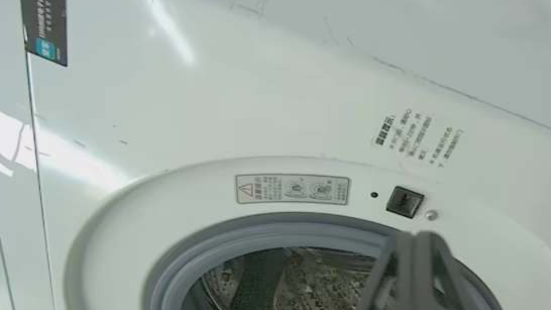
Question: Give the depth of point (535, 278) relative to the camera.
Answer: Looks like 35.1 centimeters.

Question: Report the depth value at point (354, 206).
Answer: Looks like 35.7 centimeters.

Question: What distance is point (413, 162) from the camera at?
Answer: Depth: 30.0 centimeters.

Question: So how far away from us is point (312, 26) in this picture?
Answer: I'd estimate 28.6 centimeters.

